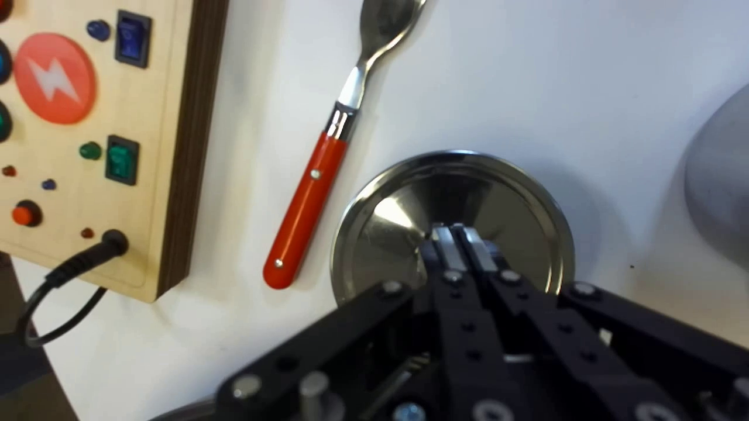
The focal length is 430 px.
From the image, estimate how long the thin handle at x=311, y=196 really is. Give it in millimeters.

Approximately 84 mm.

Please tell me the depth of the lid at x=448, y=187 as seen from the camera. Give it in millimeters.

Approximately 178 mm.

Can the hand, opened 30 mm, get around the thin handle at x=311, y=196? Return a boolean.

True

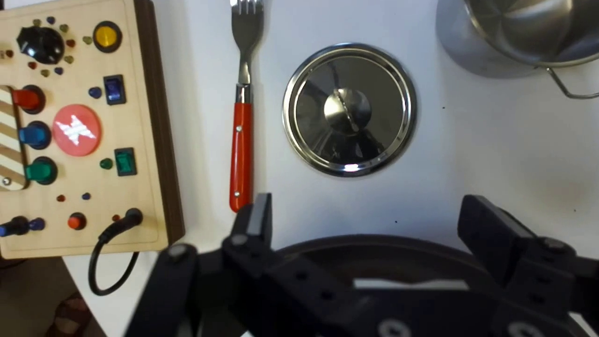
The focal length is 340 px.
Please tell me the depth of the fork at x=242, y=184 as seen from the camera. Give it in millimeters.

Approximately 267 mm.

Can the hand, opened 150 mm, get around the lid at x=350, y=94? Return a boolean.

True

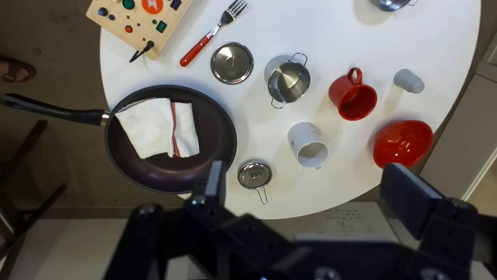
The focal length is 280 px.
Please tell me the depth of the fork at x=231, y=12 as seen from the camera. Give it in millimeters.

Approximately 597 mm.

